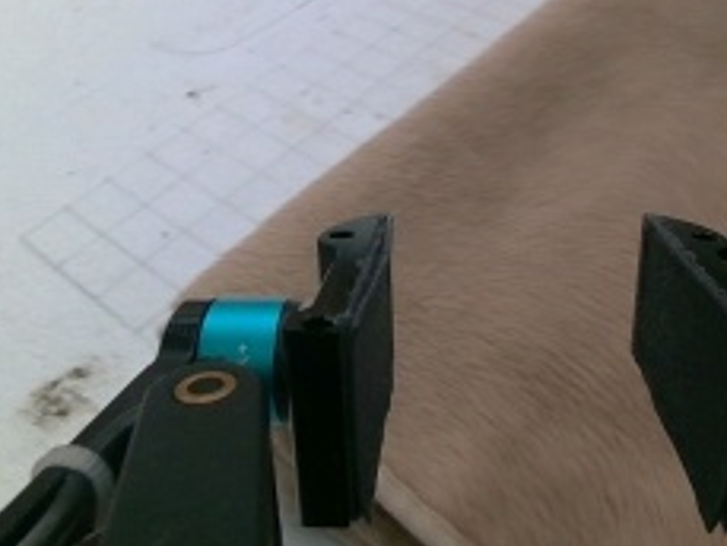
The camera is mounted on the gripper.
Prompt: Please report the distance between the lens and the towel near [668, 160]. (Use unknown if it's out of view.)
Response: Maybe 25.7 cm.

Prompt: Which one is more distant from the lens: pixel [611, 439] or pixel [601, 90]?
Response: I'd go with pixel [601, 90].

